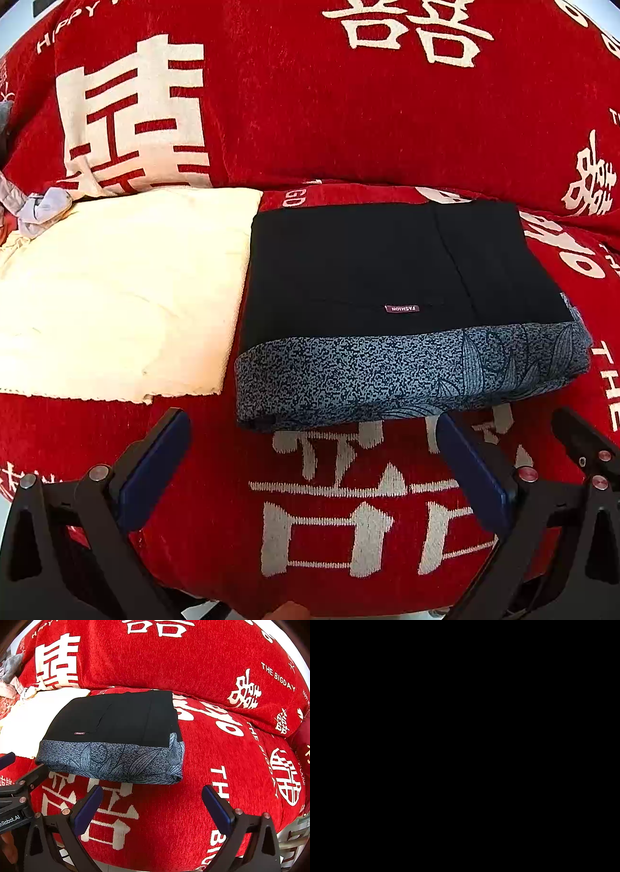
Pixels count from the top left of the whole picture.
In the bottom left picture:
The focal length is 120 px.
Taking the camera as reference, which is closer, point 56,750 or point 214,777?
point 56,750

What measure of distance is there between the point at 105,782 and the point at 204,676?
0.427 m

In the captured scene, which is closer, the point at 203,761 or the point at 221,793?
the point at 221,793

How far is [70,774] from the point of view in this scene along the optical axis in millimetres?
183

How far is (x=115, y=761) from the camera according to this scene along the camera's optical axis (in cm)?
15.1

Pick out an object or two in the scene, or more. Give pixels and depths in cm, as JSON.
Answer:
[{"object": "pants", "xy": [116, 736], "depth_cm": 17.3}]

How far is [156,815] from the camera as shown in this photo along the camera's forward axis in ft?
0.553

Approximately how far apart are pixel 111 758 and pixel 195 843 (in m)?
0.189

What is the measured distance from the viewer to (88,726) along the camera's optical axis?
0.183 metres

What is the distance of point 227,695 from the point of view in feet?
1.161

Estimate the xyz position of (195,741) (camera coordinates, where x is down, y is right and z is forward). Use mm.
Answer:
(-23, 98, 260)

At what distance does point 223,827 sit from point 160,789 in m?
0.135

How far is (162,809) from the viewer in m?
0.175

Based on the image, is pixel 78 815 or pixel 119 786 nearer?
pixel 78 815

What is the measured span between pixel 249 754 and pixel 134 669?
46.1 cm

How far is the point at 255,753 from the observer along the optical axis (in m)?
0.273

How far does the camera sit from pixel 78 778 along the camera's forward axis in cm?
18.2

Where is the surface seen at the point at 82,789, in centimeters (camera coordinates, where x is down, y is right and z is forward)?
(6.5, -12.2, 17.5)
